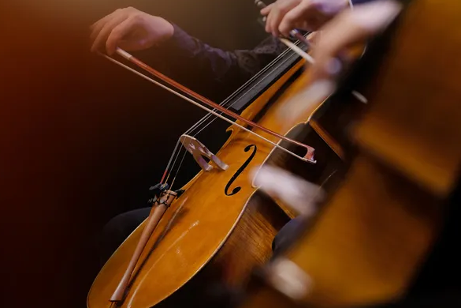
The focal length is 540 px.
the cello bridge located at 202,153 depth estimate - 1.3 meters.
